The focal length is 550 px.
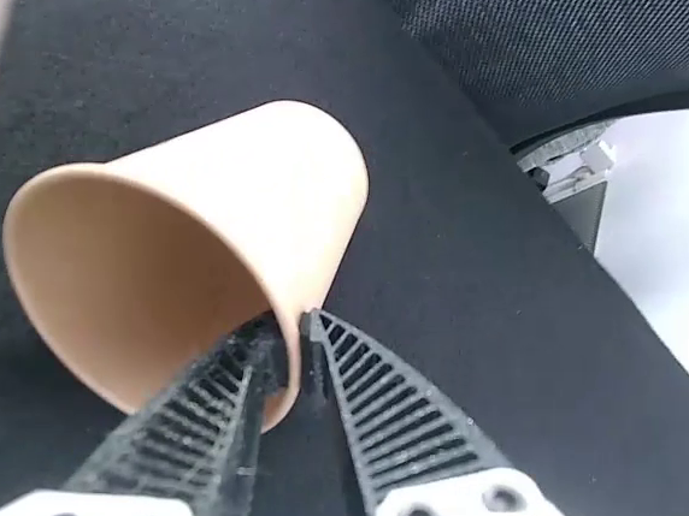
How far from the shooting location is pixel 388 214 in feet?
0.811

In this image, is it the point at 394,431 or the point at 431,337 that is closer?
the point at 394,431

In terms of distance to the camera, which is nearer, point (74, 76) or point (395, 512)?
point (395, 512)

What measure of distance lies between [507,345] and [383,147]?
0.367ft

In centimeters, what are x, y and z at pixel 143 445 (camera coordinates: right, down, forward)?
(-3.3, 3.1, 9.1)

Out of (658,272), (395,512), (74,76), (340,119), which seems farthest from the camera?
(658,272)

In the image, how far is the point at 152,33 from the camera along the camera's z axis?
0.207 meters

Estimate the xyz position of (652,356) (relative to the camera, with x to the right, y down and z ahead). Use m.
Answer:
(0.185, 0.060, 0.335)

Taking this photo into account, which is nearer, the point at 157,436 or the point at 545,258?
the point at 157,436

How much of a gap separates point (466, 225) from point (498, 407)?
0.291ft

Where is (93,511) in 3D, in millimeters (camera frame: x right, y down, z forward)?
(-35, 35, 76)

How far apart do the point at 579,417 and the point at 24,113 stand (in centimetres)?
27.2

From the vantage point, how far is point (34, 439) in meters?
0.141

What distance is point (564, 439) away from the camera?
0.263 metres

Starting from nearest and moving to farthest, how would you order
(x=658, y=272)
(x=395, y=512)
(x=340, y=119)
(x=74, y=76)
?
(x=395, y=512)
(x=74, y=76)
(x=340, y=119)
(x=658, y=272)

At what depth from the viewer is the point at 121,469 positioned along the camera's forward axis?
3.39 inches

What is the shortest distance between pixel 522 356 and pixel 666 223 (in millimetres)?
824

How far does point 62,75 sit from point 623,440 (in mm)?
306

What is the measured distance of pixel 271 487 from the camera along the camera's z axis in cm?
17.4

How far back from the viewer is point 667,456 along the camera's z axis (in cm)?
30.9

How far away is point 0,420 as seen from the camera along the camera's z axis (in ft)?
0.453

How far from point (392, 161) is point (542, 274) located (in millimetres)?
108

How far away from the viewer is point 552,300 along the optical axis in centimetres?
29.6
